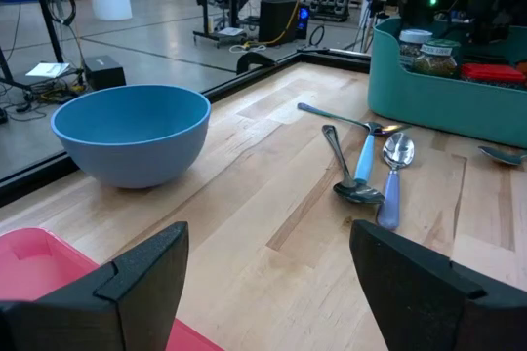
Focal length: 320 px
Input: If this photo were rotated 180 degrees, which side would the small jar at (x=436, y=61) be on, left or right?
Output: left
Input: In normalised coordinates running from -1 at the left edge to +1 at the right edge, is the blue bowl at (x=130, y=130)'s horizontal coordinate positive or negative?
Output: negative
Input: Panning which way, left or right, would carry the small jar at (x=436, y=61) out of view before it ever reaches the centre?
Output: left
